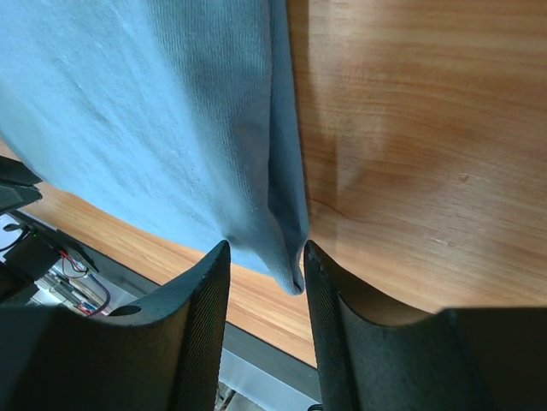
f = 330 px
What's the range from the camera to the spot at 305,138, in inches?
4.6 inches

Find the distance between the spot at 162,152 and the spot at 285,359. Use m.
0.297 meters

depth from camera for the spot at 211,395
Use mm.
98 millimeters

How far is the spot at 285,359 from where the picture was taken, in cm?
35.4 centimeters

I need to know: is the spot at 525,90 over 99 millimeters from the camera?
No

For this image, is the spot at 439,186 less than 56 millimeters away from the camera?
No

